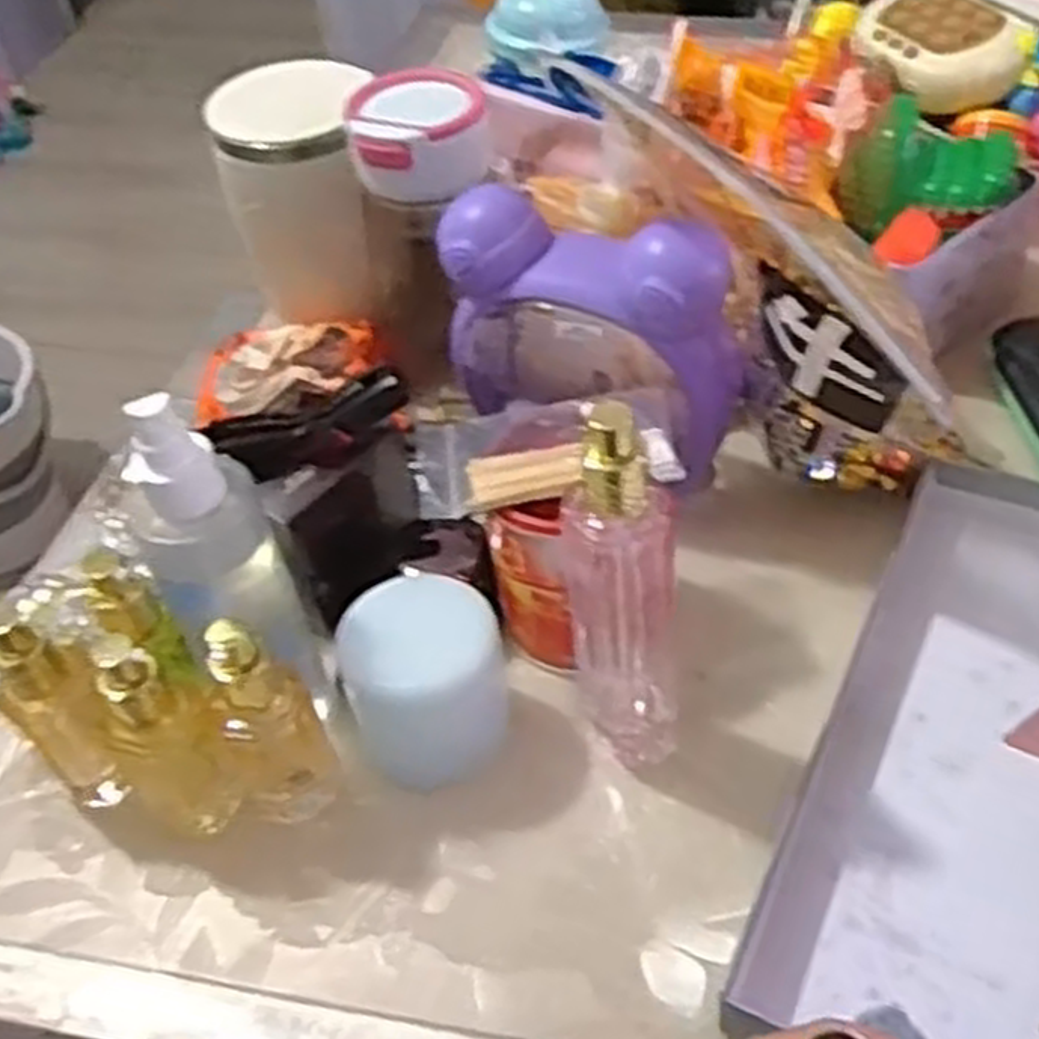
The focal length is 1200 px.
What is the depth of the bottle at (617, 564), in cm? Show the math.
Edges: (617, 402), (622, 764)
Real size ≈ 13.8 cm
Apparent size = √((622 − 617)² + (764 − 402)²) = 362 px
Depth = focal length × real size ÷ apparent size = 1200 × 13.8 ÷ 362 = 45.7 cm
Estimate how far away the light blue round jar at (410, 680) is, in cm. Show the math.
Edges: (420, 573), (420, 789)
Real size ≈ 8.9 cm
Apparent size = 789 − 573 = 216 px
Depth = focal length × real size ÷ apparent size = 1200 × 8.9 ÷ 216 = 49.4 cm
